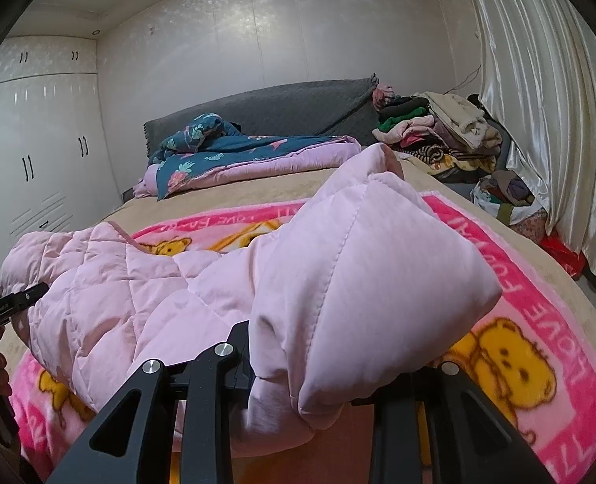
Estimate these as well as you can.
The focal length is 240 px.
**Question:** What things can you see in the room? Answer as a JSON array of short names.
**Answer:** ["pink quilted item", "pink blanket with yellow bears", "bed", "teal floral bedding", "pile of clothes", "white wardrobe", "curtain", "black gripper"]

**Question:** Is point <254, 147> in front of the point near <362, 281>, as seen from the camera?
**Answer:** no

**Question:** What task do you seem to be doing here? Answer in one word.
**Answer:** Folding

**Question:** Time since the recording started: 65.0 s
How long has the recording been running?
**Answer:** The recording has been running for 65.0 s.

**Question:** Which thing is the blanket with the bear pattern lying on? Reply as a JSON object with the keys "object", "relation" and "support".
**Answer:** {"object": "bear-patterned blanket", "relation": "on", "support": "bed"}

